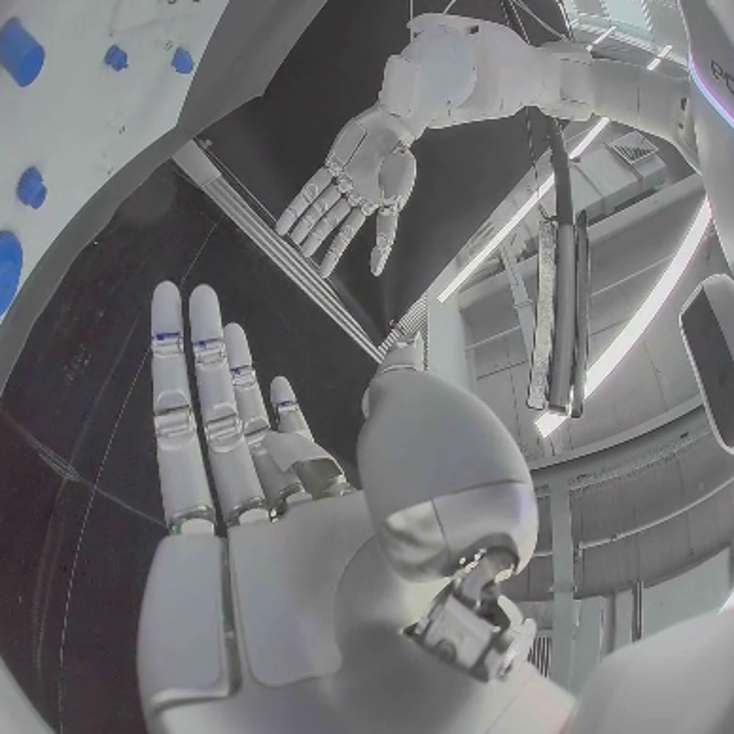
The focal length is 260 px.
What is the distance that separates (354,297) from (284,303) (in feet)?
1.309

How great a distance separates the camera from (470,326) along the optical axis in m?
3.071

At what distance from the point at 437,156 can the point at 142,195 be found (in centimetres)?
107.9

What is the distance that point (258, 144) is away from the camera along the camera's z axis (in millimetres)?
765

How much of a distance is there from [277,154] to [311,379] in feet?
2.363

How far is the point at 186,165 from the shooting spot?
2.205ft

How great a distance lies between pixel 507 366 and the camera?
8.806 feet

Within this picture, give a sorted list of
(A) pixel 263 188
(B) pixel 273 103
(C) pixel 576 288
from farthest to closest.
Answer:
(A) pixel 263 188, (B) pixel 273 103, (C) pixel 576 288

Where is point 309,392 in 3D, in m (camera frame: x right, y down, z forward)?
(-0.219, 0.079, 0.954)

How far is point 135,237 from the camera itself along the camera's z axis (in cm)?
51.3

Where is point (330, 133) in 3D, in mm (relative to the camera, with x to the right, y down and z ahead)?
(-135, -696, 785)

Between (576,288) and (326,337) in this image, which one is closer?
(576,288)

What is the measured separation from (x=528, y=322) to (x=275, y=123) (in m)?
2.488

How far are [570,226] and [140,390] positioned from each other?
1.110m

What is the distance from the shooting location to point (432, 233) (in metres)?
1.100

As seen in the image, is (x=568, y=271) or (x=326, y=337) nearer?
(x=568, y=271)

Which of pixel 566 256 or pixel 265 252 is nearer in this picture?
pixel 566 256

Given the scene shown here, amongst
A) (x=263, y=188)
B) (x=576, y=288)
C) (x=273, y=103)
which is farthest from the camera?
(x=263, y=188)

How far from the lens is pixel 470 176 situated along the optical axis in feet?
3.127

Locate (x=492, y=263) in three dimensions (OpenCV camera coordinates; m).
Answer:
(1.602, -1.023, 2.901)

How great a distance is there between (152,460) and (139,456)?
0.126 feet

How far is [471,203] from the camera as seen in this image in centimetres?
103.8

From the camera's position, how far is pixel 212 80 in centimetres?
23.7
